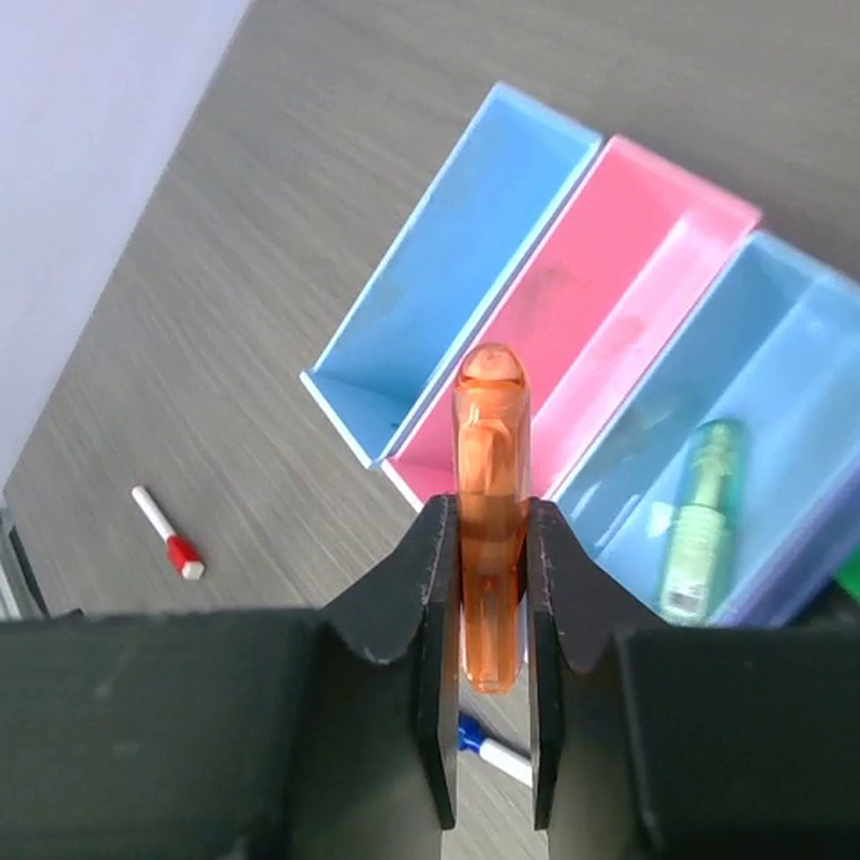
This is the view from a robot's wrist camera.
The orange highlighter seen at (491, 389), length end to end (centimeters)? 6.3 cm
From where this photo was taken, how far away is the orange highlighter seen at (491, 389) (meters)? 0.118 m
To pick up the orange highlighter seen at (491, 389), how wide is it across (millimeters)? 11 mm
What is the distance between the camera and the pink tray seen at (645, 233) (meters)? 0.315 m
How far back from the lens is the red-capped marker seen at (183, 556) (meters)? 0.483 m
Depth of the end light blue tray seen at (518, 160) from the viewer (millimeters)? 339 mm
